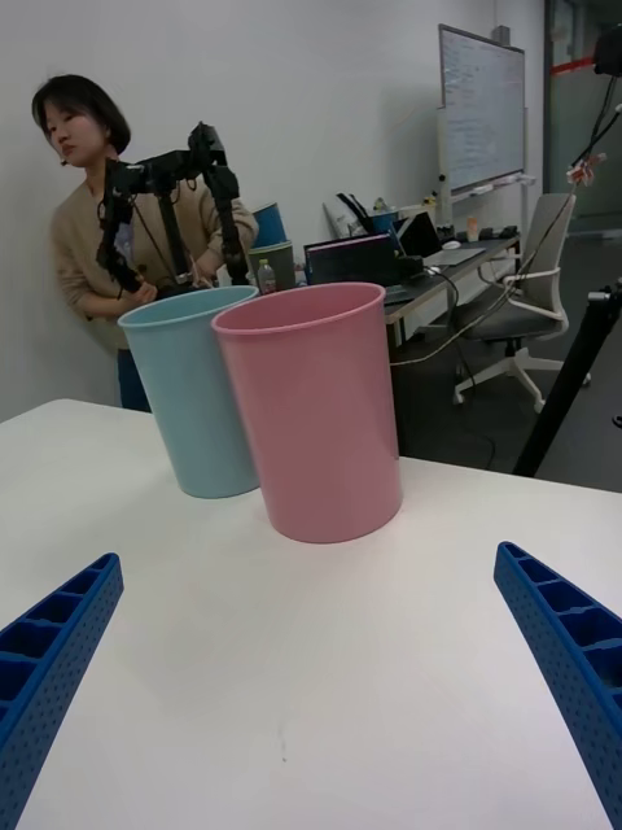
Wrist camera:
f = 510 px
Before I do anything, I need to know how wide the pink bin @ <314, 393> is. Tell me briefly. Best guess: 14.0 centimetres.
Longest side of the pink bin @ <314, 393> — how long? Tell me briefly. Estimated 26.7 centimetres.
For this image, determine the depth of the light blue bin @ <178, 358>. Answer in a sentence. The camera is 53.1 centimetres from the light blue bin @ <178, 358>.
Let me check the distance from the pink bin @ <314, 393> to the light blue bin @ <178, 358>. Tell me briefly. 17.7 centimetres or so.
